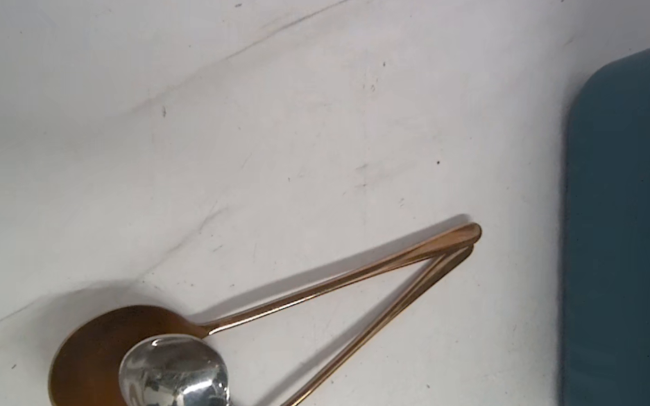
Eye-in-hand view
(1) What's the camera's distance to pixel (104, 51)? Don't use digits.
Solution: Seventeen centimetres.
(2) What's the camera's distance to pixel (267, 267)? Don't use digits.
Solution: Twenty centimetres.
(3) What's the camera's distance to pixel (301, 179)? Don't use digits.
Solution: Twenty-one centimetres.
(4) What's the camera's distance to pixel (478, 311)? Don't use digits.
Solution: Twenty-seven centimetres.
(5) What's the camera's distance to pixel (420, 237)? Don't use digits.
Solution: Twenty-five centimetres.
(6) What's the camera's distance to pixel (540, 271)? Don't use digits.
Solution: Twenty-nine centimetres.
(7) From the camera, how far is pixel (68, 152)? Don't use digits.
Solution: Sixteen centimetres.
